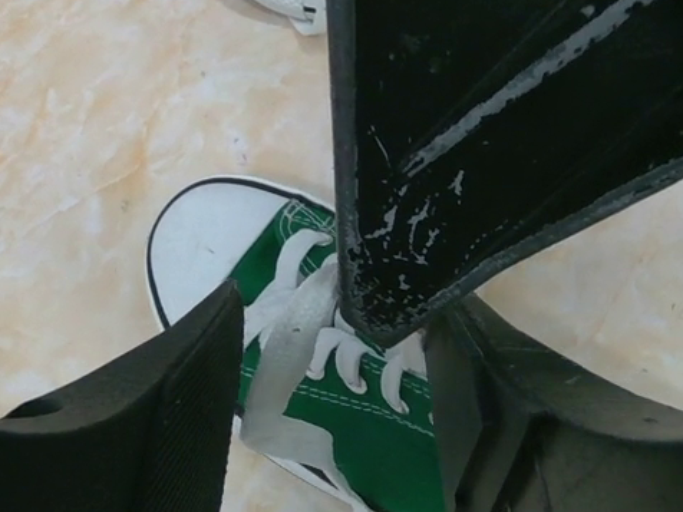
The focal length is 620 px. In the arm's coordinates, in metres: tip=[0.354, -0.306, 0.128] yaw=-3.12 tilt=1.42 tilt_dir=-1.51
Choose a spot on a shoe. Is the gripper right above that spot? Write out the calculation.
Shoe: pixel (243, 231)
Spot straight below the gripper: (413, 404)
Error right in the image ≈ -0.056 m
Error up in the image ≈ 0.057 m
Image right, in the arm's axes = (cos(yaw), sin(yaw)) = (cos(-3.12), sin(-3.12)) = (-1.000, -0.022)
Image up, in the arm's axes = (-sin(yaw), cos(yaw)) = (0.022, -1.000)
Move = error right * image right + error up * image up = -0.056 * (-1.000, -0.022) + 0.057 * (0.022, -1.000) = (0.057, -0.056) m
Target = tip + move = (0.354, -0.306) + (0.057, -0.056) = (0.411, -0.362) m
Distance to move = sqrt(0.057^2 + (-0.056)^2) = 0.080 m
Lined up (within 0.02 m)? 0.080 >= 0.02, so no
